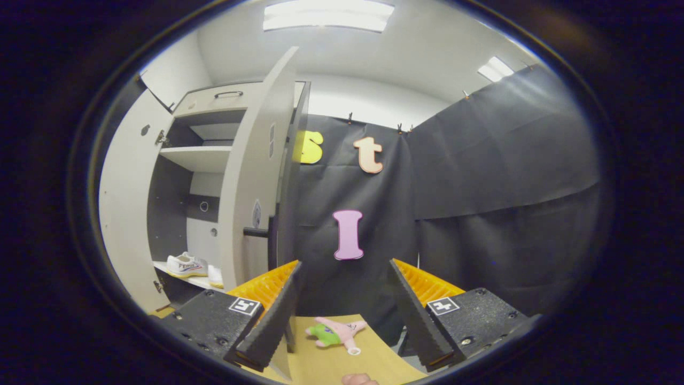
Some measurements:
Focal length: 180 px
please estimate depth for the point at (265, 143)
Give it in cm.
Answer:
The depth is 22.1 cm.
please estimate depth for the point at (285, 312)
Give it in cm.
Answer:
The depth is 8.0 cm.
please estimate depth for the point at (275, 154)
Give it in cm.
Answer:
The depth is 30.7 cm.
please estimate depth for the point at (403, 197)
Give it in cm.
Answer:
The depth is 100.9 cm.
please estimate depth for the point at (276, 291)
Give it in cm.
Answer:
The depth is 9.1 cm.
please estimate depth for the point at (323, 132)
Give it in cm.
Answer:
The depth is 106.9 cm.
